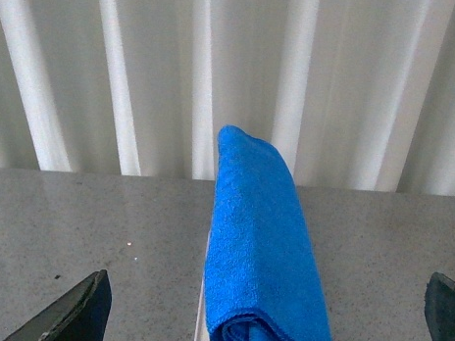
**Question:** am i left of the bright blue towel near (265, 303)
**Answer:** Yep.

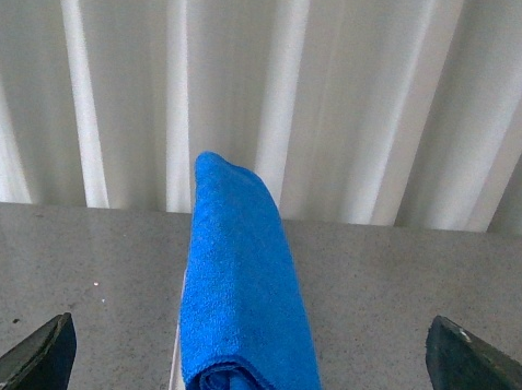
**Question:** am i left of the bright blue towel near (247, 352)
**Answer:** Yep.

